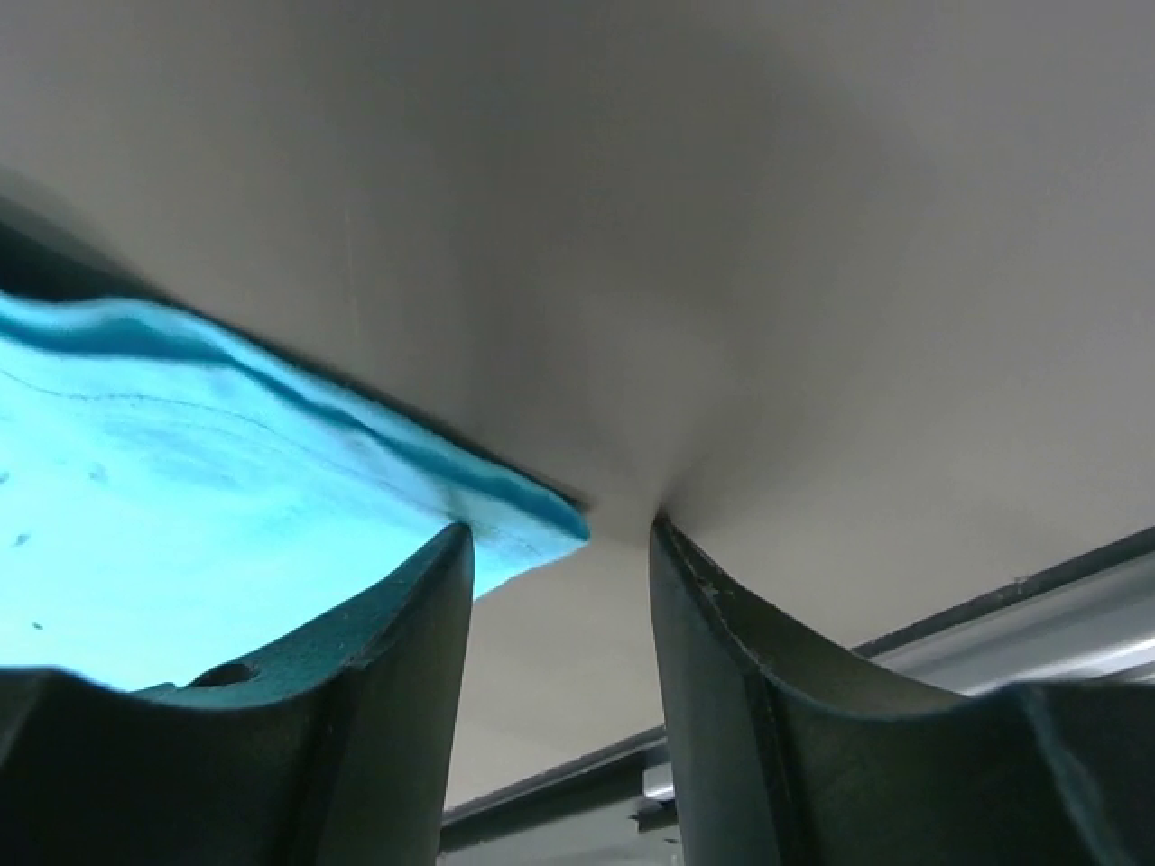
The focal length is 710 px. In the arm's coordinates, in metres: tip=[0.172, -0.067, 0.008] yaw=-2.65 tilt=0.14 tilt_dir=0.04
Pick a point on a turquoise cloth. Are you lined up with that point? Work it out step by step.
Turquoise cloth: at (203, 495)
Where the gripper would land: (559, 534)
Gap right in the image ~ -0.073 m
Gap up in the image ~ 0.008 m
Image right, in the arm's axes = (cos(yaw), sin(yaw)) = (cos(-2.65), sin(-2.65)) = (-0.882, -0.472)
Image up, in the arm's axes = (-sin(yaw), cos(yaw)) = (0.472, -0.882)
Move = gap right * image right + gap up * image up = -0.073 * (-0.882, -0.472) + 0.008 * (0.472, -0.882) = (0.068, 0.027) m
Goal = tip + move = (0.172, -0.067) + (0.068, 0.027) = (0.240, -0.040) m
Distance to move = sqrt(0.068**2 + 0.027**2) = 0.073 m
Lined up (within 0.02 m)? 0.073 >= 0.02, so no
